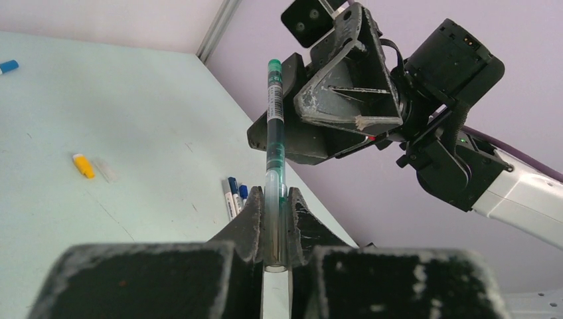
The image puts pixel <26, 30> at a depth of five hundred six millimetres.
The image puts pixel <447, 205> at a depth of six hundred twenty-five millimetres.
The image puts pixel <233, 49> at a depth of eight hundred twenty millimetres.
